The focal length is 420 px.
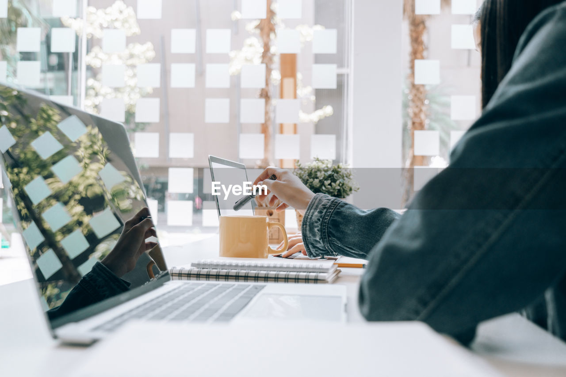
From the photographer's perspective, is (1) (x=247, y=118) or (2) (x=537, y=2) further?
(1) (x=247, y=118)

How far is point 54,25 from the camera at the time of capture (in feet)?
6.63

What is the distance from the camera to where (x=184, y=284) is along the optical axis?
0.64 m

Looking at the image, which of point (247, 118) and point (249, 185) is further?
point (247, 118)

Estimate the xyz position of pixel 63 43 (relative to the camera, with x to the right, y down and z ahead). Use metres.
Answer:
(-1.07, -0.71, 2.02)

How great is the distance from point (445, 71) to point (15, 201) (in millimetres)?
1946

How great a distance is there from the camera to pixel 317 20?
2.04m

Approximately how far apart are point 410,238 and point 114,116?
195 cm

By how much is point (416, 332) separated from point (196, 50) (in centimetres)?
203

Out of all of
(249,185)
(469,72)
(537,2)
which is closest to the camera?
(537,2)

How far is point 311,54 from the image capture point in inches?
80.2

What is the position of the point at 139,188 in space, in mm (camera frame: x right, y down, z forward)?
(-245, -1, 709)

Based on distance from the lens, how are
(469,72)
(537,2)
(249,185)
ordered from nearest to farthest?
(537,2) < (249,185) < (469,72)

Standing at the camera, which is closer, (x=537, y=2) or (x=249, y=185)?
(x=537, y=2)

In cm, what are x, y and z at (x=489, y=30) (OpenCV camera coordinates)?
(29, -22, 58)

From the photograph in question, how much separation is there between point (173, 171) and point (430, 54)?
137 centimetres

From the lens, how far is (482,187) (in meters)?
0.39

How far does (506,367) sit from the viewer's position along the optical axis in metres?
0.34

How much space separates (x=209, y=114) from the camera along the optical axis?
6.75 feet

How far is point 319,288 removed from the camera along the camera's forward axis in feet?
2.12

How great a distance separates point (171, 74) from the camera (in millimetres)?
2088

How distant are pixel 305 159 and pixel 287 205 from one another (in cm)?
91

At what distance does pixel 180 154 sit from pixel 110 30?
70cm
